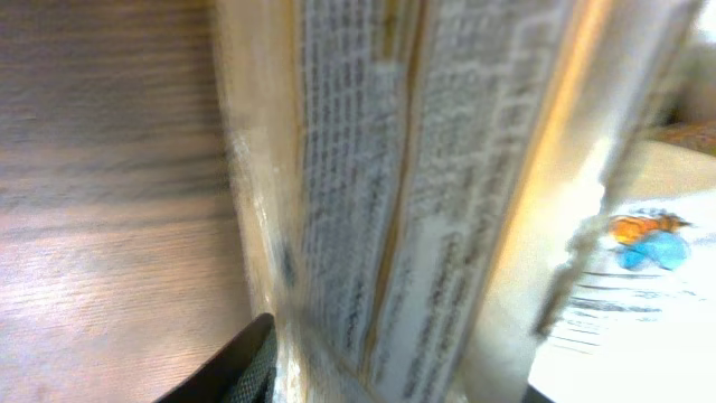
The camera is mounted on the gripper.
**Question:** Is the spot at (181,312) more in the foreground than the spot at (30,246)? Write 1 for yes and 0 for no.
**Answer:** 0

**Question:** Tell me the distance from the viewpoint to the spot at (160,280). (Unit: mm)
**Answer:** 126

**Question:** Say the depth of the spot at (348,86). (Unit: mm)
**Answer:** 90

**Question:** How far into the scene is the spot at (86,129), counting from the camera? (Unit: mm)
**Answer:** 95

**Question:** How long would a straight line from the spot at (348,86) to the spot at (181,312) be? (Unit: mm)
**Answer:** 105

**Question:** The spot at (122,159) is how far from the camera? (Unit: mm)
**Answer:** 101

